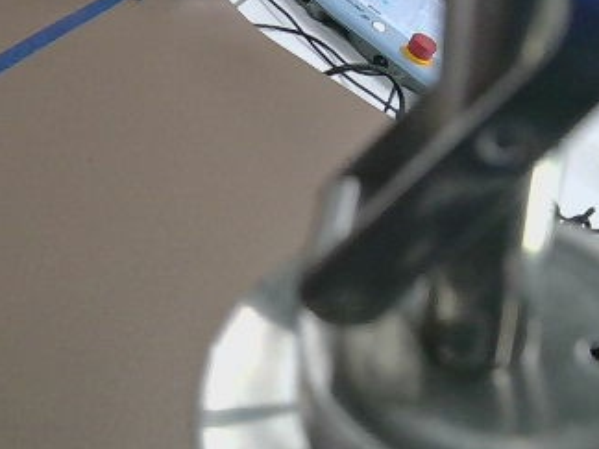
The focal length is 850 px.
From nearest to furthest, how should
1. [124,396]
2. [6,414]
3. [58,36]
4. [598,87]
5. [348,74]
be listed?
1. [598,87]
2. [6,414]
3. [124,396]
4. [58,36]
5. [348,74]

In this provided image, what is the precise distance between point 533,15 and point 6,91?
40.6 cm

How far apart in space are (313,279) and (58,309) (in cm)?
27.6

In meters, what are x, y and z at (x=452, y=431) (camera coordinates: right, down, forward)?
(0.020, 0.027, 0.113)

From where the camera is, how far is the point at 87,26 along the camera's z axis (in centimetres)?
52.4

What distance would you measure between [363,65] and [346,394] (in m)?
0.741

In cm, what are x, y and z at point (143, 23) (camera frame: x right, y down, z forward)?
(-10.0, -13.0, 55.3)

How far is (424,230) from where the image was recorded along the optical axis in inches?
4.36

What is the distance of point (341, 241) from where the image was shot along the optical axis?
11.7 centimetres

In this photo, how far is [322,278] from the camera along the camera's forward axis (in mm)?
120

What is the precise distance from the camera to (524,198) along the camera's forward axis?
0.355ft

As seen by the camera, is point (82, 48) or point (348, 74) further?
point (348, 74)

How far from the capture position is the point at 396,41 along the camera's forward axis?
2.846 feet

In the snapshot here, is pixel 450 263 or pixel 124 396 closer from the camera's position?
pixel 450 263

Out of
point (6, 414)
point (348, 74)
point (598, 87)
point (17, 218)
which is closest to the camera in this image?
point (598, 87)

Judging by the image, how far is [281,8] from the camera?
0.863 meters

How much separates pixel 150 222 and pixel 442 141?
1.124 feet

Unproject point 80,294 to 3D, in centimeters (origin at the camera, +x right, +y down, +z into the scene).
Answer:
(-9.6, 3.1, 38.5)

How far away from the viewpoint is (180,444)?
35.6cm

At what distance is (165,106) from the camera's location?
0.505m

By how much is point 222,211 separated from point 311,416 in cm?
34.7

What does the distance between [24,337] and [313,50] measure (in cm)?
53.6

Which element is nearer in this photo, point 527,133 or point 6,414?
point 527,133
